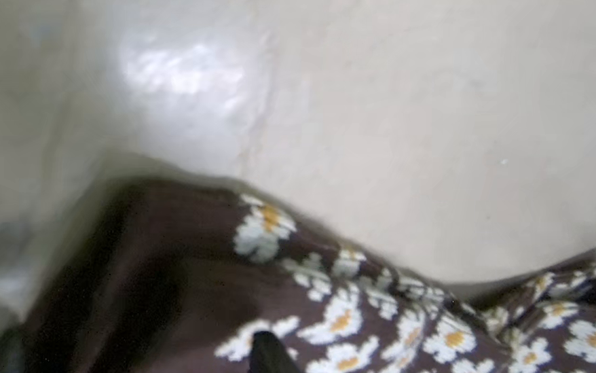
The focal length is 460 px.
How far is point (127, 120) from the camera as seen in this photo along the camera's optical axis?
0.062 m

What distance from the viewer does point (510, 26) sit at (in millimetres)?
103

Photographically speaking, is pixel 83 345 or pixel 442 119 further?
pixel 442 119

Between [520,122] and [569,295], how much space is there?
13.4 cm

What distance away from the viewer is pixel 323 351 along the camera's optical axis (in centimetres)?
12.6

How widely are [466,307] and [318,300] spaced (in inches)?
3.39

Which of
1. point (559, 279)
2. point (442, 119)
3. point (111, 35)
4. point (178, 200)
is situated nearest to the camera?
point (111, 35)

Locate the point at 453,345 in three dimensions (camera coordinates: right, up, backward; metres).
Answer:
(0.044, -0.044, -0.177)

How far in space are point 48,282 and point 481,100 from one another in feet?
0.308

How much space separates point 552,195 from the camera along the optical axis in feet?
0.536

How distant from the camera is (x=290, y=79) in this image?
7.7 cm

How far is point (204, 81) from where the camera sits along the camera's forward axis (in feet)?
0.220

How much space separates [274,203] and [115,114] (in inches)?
1.54

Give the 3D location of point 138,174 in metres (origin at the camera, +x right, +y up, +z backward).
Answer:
(-0.025, 0.001, -0.069)

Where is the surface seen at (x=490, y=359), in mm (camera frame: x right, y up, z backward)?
(62, -54, -205)

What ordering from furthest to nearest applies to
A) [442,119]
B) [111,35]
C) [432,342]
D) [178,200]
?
1. [432,342]
2. [442,119]
3. [178,200]
4. [111,35]

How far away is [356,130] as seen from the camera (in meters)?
0.094

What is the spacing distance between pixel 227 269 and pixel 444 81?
55mm

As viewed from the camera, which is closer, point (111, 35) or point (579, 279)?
point (111, 35)

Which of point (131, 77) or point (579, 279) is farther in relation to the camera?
point (579, 279)

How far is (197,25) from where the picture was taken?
0.061 m

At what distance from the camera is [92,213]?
67 mm

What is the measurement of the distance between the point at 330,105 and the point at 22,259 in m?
0.058
